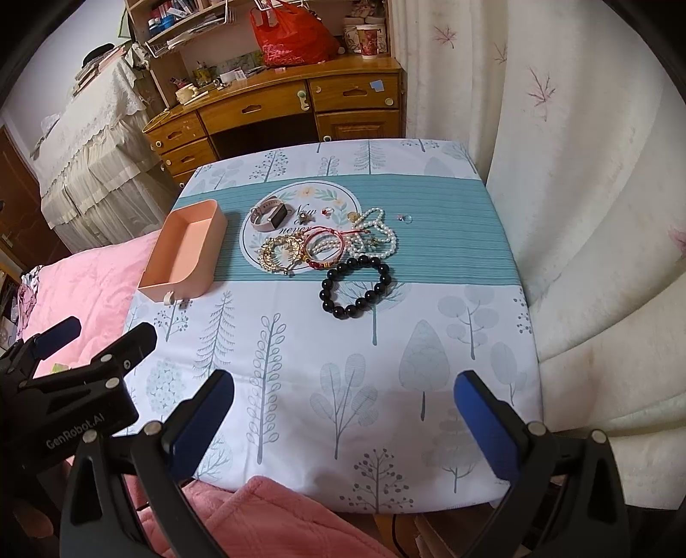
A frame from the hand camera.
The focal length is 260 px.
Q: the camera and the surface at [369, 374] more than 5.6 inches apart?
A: Yes.
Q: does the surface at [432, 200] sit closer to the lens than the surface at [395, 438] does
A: No.
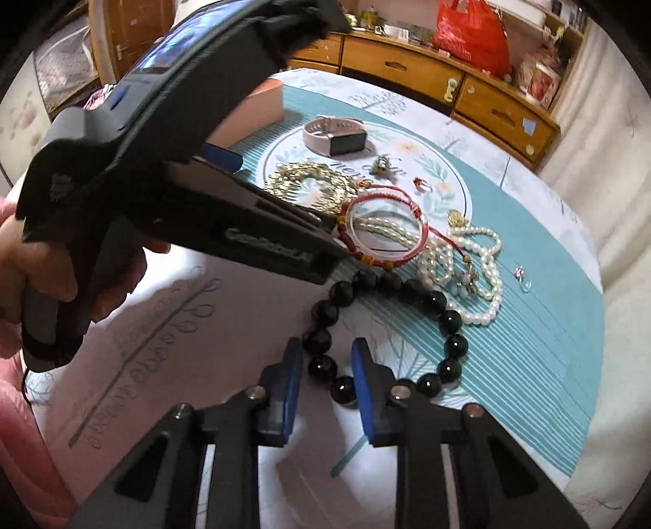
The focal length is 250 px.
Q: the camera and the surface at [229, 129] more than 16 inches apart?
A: No.
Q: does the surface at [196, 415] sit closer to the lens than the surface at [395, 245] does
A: Yes.
